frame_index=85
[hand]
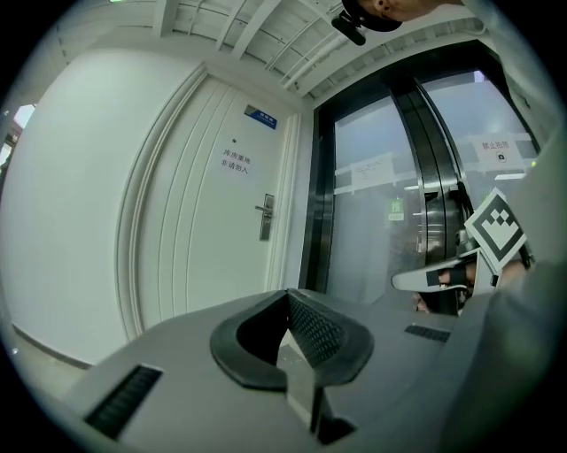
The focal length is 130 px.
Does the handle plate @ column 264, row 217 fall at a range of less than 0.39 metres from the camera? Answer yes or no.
no
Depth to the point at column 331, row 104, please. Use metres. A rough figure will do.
1.14
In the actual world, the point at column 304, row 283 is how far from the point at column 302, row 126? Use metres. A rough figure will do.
1.47
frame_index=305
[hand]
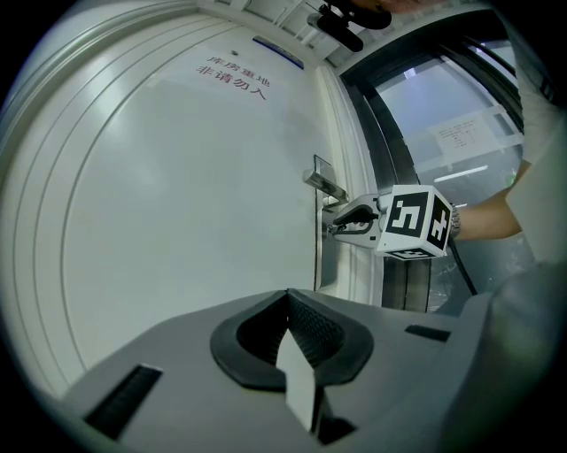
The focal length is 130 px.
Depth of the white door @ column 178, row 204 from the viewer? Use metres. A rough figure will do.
0.15
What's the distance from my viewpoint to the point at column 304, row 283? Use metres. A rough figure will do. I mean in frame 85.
1.02
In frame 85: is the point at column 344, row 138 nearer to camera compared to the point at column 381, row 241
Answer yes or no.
no
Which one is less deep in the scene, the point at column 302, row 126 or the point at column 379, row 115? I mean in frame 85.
point at column 379, row 115
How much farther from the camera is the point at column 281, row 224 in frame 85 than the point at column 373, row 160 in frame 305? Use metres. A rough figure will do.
0.42
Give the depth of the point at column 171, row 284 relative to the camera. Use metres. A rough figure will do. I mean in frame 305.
0.13
